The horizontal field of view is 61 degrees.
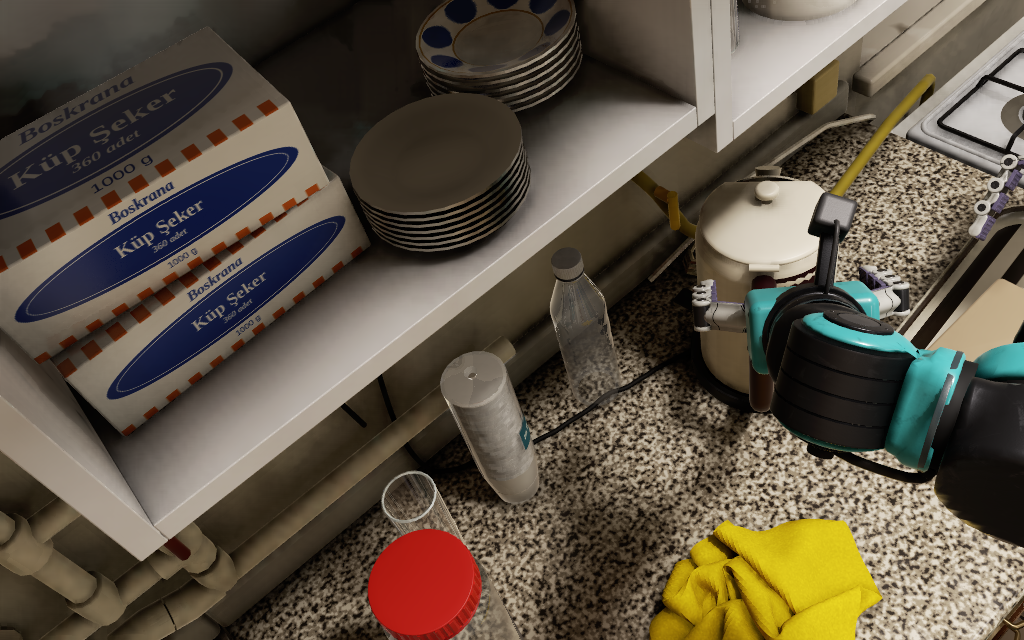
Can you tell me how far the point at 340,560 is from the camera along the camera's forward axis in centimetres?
101.0

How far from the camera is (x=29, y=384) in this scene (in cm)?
40.2

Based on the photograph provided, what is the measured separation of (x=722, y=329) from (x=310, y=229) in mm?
337

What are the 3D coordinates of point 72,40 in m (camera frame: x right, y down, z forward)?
(-0.290, -0.185, 0.580)

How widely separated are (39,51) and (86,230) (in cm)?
24.0

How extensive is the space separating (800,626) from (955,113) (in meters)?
0.83

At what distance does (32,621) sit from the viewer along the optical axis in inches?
32.47

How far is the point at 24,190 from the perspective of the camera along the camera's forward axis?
429 millimetres

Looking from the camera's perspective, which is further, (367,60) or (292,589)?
(292,589)

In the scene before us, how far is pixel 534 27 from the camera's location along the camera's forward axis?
0.56 m

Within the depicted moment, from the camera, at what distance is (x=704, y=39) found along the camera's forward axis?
0.50 metres

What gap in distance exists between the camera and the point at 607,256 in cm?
112.8

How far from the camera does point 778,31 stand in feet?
2.02

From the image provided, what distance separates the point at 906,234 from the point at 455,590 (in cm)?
77.2

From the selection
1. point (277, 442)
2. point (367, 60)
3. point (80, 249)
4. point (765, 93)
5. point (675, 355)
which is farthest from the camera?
point (675, 355)

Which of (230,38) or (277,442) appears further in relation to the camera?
(230,38)

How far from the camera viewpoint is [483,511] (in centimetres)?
101.1

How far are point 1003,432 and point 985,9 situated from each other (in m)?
1.33

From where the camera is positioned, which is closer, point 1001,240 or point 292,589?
point 292,589

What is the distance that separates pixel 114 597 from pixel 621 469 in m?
0.54

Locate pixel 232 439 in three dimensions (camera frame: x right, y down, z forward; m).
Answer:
(-0.142, 0.061, 0.446)

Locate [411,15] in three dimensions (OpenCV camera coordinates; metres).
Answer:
(-0.077, -0.232, 0.670)

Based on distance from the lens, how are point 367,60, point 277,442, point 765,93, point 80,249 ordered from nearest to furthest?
point 80,249 → point 277,442 → point 765,93 → point 367,60
